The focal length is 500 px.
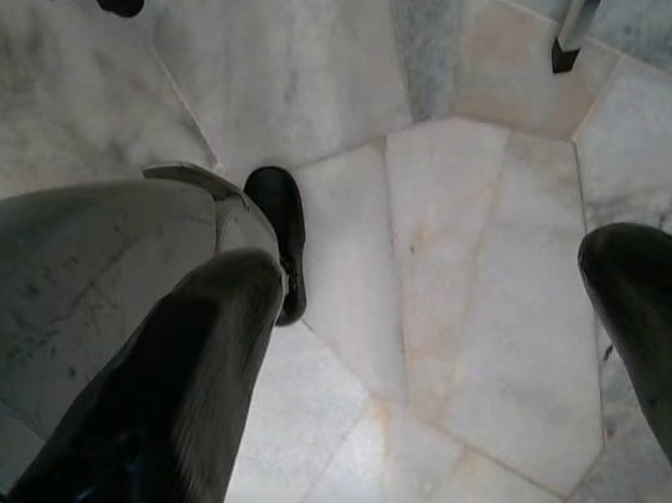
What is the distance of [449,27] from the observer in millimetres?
581

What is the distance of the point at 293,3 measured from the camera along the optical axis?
1.909ft

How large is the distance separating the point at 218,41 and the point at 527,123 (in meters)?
0.379

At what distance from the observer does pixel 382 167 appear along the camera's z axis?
607 mm

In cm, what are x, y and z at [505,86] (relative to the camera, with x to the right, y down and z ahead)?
(20.3, -19.8, 59.0)

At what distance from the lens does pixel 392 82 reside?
592 mm

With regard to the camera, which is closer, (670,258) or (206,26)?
(670,258)

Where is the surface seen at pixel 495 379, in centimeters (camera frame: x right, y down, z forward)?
(20.8, 16.7, 64.0)

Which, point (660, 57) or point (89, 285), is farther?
point (660, 57)

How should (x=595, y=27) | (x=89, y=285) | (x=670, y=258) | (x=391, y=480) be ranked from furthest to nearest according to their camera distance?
1. (x=391, y=480)
2. (x=595, y=27)
3. (x=89, y=285)
4. (x=670, y=258)

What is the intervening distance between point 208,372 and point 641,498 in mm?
802

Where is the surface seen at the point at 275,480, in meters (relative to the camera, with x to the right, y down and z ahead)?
(-0.080, 0.306, 0.670)

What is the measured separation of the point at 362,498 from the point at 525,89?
56.7 cm

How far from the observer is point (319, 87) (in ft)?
1.952

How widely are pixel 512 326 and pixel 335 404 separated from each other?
0.250 m

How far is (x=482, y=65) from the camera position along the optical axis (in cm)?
58.7

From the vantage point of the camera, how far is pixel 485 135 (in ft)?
1.966

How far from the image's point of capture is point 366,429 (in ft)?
2.145

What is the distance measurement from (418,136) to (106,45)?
380 mm

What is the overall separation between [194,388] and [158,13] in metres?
0.630

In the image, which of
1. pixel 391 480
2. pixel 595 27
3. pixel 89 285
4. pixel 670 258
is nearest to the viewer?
pixel 670 258

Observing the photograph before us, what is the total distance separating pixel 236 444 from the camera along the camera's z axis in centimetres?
8.1
